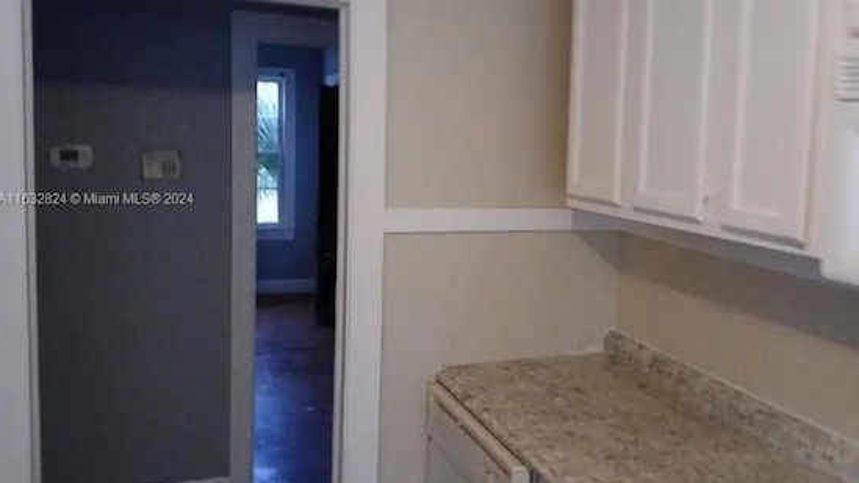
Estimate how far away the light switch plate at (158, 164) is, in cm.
317.0
